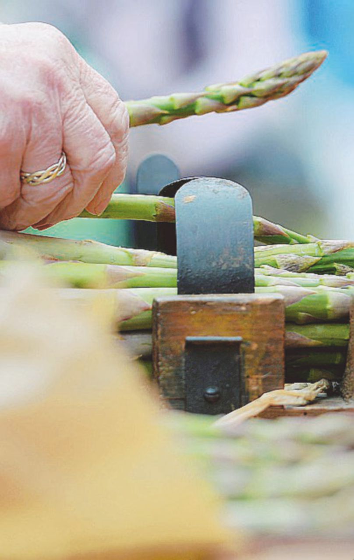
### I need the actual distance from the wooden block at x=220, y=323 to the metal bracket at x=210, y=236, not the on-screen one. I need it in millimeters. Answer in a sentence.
The wooden block at x=220, y=323 and the metal bracket at x=210, y=236 are 37 mm apart.

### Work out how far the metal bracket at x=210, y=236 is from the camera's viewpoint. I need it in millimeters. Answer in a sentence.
Measured from the camera, the metal bracket at x=210, y=236 is 364 mm away.

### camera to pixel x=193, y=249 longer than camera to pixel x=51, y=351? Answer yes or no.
Yes

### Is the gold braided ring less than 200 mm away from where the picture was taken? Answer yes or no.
No

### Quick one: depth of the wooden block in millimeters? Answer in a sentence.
From where the picture was taken, the wooden block is about 355 mm away.

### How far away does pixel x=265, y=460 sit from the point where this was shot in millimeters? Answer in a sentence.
Pixel x=265, y=460 sits 228 mm from the camera.

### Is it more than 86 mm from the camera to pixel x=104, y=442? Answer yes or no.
Yes

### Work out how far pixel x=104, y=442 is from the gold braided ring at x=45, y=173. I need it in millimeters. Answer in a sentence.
The segment joining pixel x=104, y=442 and the gold braided ring at x=45, y=173 has a length of 197 mm.

